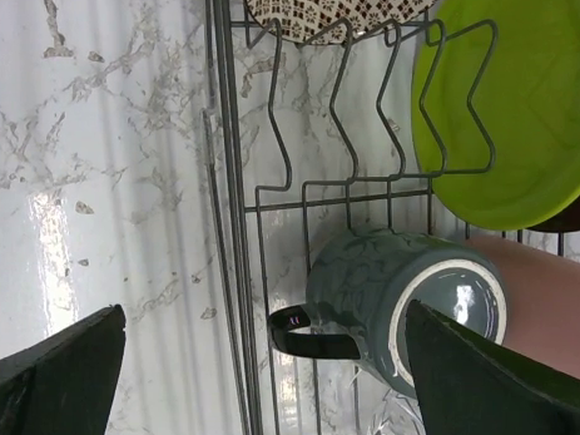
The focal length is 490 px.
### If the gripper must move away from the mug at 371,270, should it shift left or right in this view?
Left.

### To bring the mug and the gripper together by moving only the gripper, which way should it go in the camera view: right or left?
Right.

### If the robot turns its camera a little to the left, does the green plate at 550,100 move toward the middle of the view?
No.

